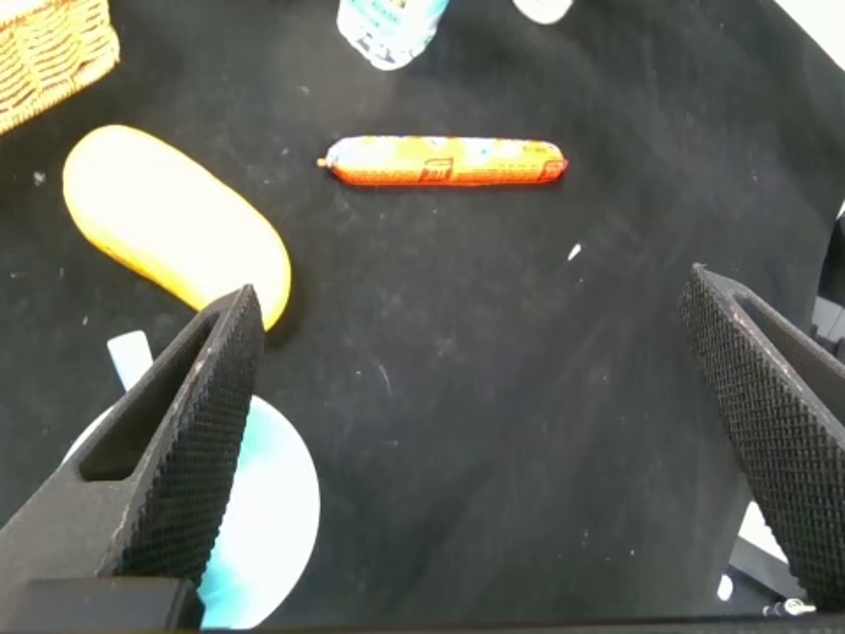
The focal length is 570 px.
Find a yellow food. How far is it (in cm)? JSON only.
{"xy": [161, 213], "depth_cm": 25.3}
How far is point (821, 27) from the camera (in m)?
0.633
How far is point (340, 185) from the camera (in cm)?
33.9
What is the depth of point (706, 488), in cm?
36.7
